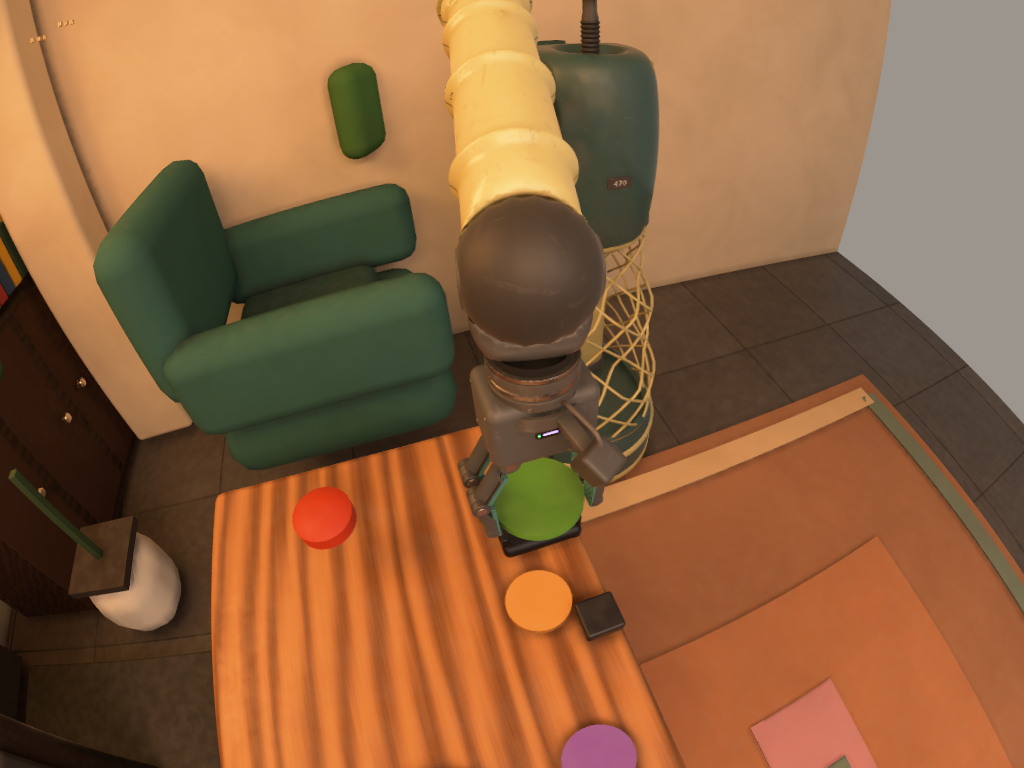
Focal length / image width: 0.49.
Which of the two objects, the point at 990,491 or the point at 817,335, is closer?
the point at 990,491

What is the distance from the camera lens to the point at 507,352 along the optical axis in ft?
1.00

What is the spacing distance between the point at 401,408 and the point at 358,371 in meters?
0.23

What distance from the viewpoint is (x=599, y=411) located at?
66.33 inches

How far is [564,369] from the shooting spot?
0.31 m

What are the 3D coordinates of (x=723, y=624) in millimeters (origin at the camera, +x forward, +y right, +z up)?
(1303, 636, -724)

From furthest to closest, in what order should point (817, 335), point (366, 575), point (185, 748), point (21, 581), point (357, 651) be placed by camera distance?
point (817, 335)
point (21, 581)
point (185, 748)
point (366, 575)
point (357, 651)

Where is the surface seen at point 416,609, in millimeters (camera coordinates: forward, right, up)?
(639, -132, -312)

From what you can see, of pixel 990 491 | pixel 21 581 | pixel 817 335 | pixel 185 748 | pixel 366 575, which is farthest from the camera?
pixel 817 335

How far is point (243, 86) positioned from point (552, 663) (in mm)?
1862

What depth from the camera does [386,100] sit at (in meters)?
1.57

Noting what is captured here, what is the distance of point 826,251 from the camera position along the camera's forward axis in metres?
2.80

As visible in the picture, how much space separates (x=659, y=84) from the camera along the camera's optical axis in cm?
179.8

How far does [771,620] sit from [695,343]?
132.3 centimetres

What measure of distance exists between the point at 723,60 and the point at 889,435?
1789mm

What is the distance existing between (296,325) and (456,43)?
0.94 metres

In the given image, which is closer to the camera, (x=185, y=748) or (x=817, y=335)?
(x=185, y=748)

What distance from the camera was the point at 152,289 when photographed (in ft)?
3.22

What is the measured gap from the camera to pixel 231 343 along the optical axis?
1.11 metres

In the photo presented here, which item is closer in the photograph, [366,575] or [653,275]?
[366,575]

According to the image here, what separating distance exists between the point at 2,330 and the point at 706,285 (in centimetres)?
322.8

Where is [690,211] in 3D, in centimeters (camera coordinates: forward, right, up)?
(229.9, 88.9, 85.9)

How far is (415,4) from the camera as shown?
135.3 cm
